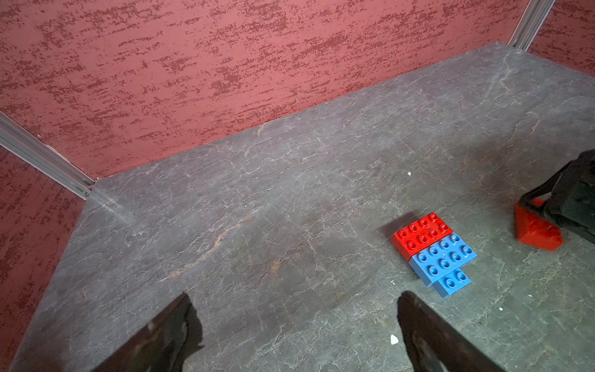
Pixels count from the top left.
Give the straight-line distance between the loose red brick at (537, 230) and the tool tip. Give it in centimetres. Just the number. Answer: 33.6
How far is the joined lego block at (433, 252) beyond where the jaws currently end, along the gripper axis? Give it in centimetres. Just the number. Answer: 12.5
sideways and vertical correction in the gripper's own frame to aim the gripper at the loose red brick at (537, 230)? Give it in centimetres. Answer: right: 29.6 and down: 7.4
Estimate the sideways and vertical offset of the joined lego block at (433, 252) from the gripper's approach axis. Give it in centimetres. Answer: right: 16.3 and down: 9.2
